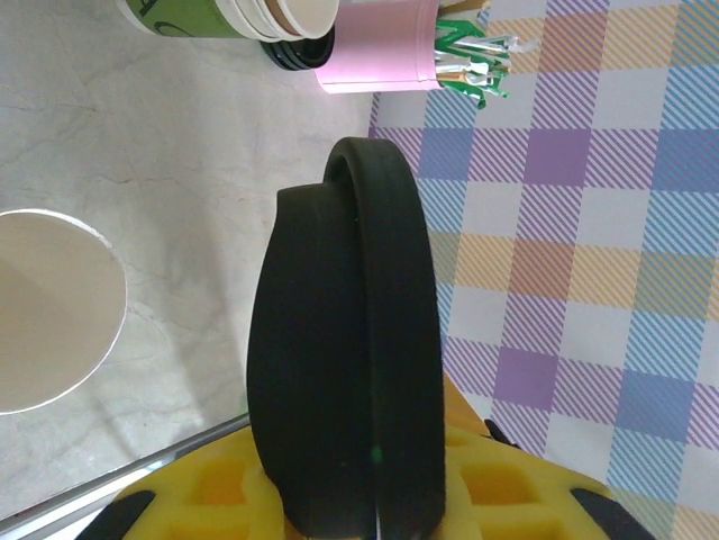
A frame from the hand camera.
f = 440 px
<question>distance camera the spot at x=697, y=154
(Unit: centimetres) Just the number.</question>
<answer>61.2</answer>
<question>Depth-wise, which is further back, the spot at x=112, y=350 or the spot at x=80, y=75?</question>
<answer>spot at x=112, y=350</answer>
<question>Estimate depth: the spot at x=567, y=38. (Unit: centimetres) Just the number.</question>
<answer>67.8</answer>
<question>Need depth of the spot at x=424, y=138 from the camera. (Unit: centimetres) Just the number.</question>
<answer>76.7</answer>
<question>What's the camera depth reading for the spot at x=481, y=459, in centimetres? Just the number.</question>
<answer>6.9</answer>
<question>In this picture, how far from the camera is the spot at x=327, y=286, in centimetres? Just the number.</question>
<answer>6.3</answer>
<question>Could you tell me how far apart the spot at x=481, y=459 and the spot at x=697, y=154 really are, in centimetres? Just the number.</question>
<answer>73.9</answer>
